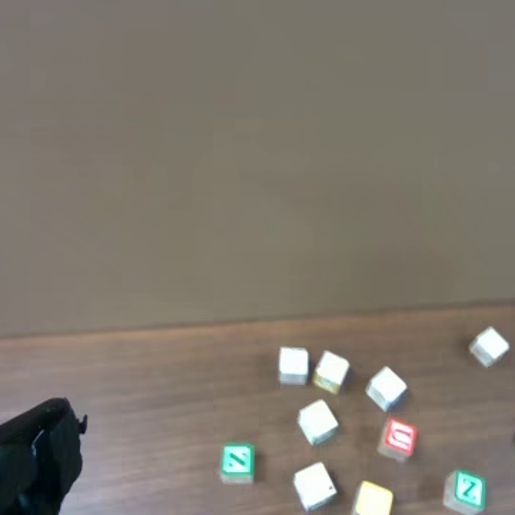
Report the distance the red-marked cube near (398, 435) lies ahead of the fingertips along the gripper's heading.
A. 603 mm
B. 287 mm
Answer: B
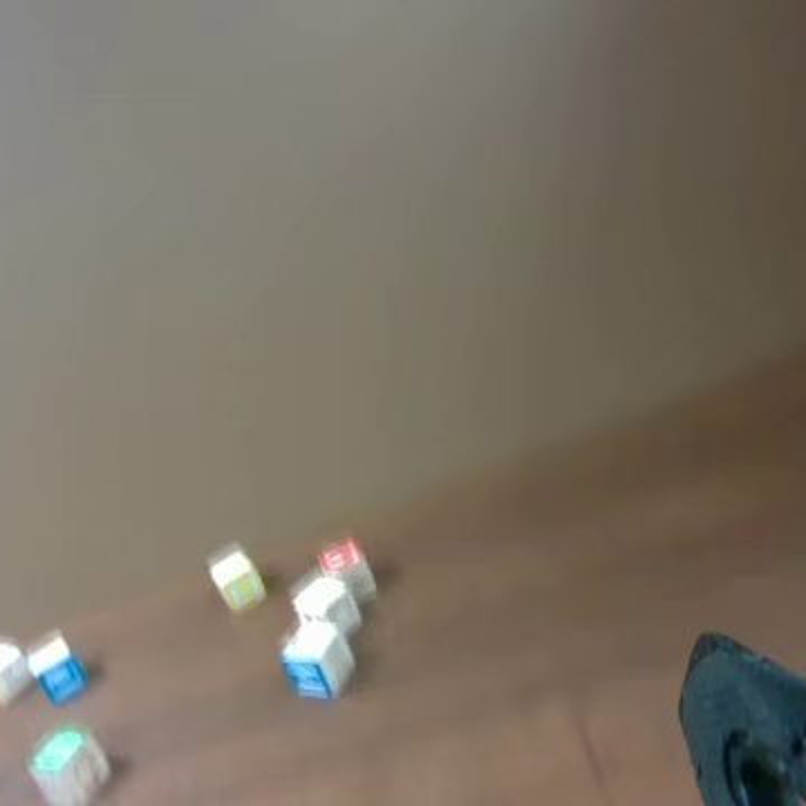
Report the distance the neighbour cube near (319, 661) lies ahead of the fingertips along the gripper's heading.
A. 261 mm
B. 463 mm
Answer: A
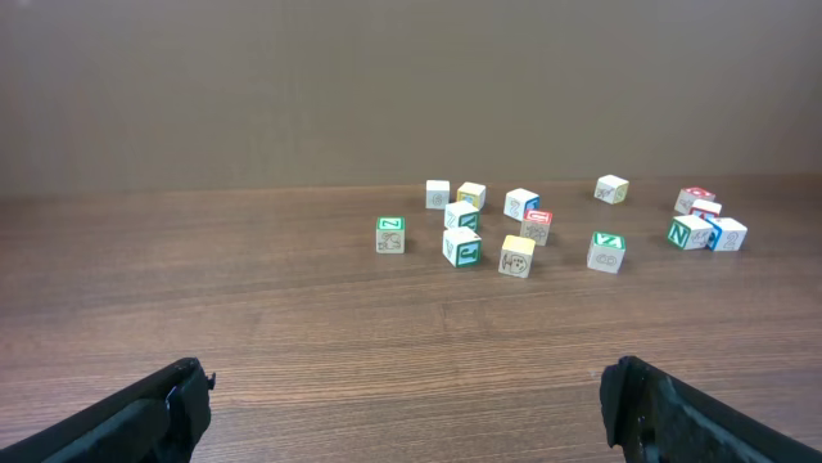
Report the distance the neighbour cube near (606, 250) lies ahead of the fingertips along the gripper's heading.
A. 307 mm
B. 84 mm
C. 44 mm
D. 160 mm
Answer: A
